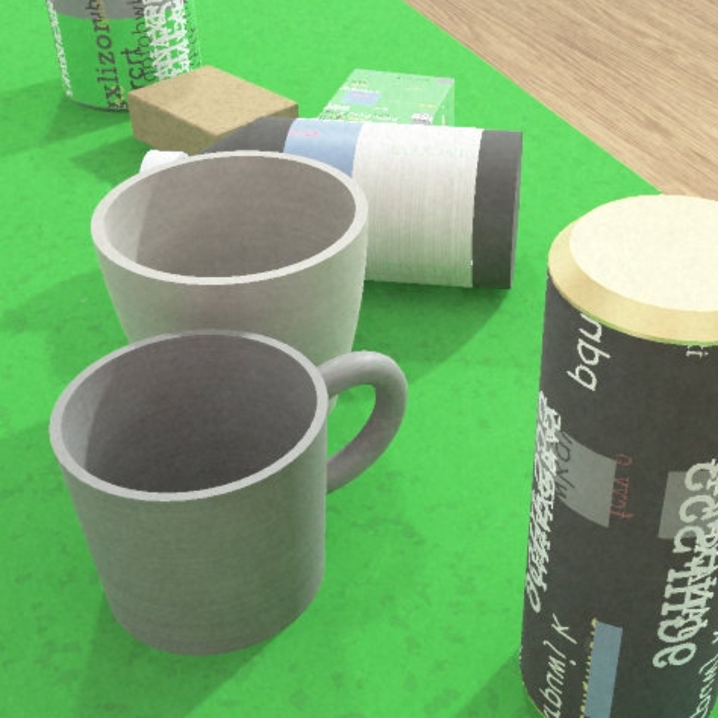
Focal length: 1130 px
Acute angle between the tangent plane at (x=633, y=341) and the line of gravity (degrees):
1
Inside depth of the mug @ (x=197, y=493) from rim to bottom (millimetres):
59
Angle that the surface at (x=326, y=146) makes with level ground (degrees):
21
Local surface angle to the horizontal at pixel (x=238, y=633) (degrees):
86
